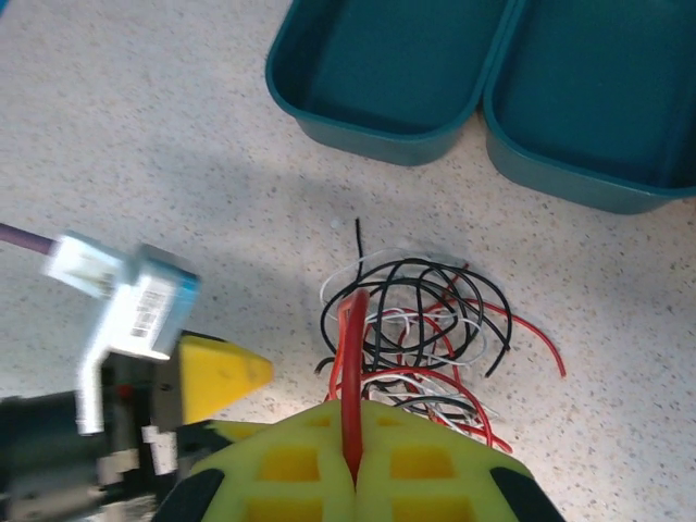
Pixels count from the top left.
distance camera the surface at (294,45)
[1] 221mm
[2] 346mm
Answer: [2] 346mm
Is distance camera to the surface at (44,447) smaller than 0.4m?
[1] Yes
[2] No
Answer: [1] Yes
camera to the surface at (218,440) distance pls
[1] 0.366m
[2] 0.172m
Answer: [2] 0.172m
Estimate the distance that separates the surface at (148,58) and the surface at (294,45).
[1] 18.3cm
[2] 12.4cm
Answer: [1] 18.3cm
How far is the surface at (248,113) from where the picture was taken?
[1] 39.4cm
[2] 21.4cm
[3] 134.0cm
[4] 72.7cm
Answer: [1] 39.4cm
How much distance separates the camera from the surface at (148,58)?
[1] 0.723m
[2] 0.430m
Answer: [2] 0.430m
